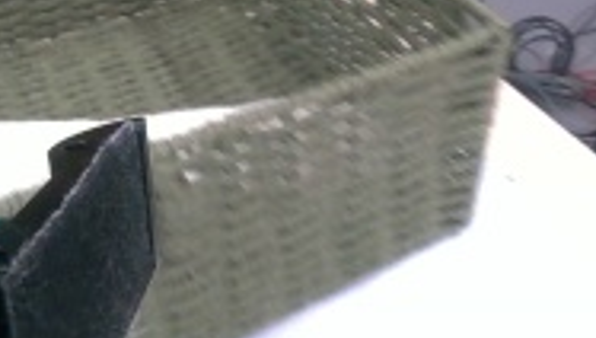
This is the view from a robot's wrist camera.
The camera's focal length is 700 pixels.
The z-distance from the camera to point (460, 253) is 34 cm.
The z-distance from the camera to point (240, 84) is 42 cm.
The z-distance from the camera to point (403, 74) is 26 cm.
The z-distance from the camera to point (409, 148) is 29 cm.
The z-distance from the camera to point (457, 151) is 31 cm.
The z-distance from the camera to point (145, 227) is 10 cm.
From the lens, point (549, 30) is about 159 cm away.
